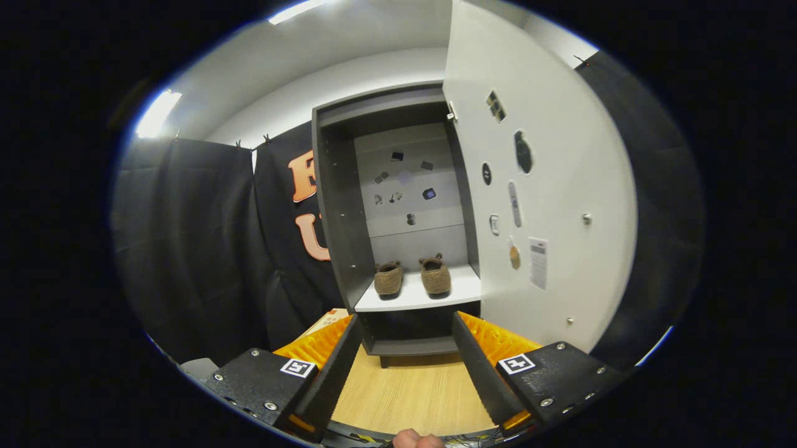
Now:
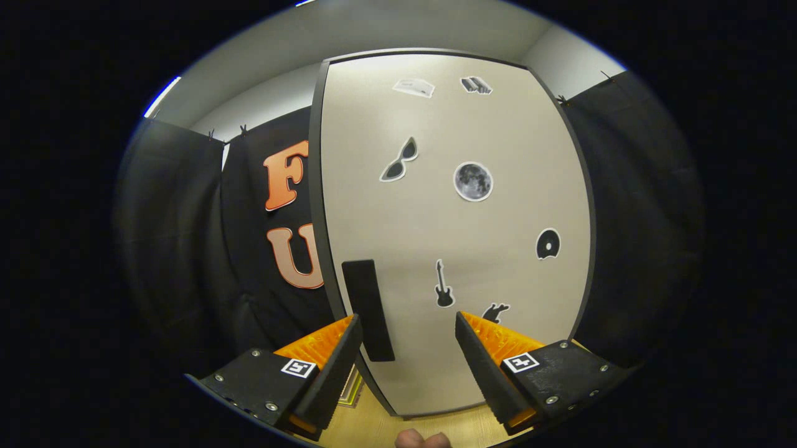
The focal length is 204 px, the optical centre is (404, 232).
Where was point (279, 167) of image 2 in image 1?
[301, 168]
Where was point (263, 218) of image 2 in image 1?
[291, 208]
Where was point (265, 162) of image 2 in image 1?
[289, 164]
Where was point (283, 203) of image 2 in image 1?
[307, 196]
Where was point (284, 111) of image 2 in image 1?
[302, 119]
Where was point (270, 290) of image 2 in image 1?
[298, 265]
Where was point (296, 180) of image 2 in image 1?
[316, 177]
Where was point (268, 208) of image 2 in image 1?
[295, 200]
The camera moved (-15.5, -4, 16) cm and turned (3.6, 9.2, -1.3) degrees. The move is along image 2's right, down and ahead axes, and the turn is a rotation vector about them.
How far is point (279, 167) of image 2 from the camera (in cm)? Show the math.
Same point in image 1: (301, 168)
Lens distortion: too large to triangulate
Estimated depth ≈ 75.3 cm
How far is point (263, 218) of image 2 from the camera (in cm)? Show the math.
Same point in image 1: (291, 208)
Lens distortion: too large to triangulate
Estimated depth ≈ 74.0 cm
